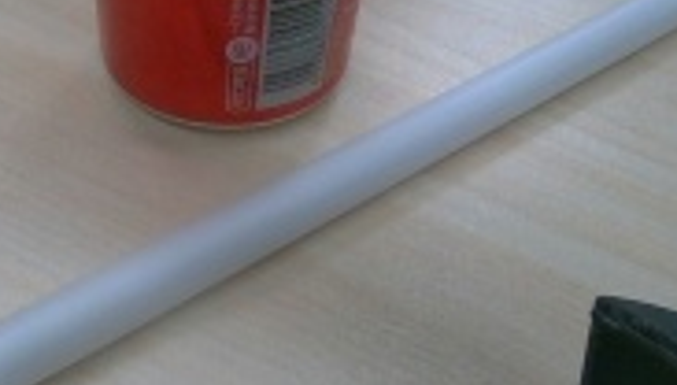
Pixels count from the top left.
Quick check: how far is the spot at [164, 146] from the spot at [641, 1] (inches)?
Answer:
about 4.8 in
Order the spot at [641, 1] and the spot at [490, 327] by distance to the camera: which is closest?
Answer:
the spot at [490, 327]
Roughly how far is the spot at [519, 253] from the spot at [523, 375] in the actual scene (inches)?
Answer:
about 1.1 in
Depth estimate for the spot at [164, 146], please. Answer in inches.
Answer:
about 6.7 in
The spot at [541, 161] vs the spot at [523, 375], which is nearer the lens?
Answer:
the spot at [523, 375]
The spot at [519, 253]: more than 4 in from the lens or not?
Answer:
yes
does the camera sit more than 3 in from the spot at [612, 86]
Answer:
yes
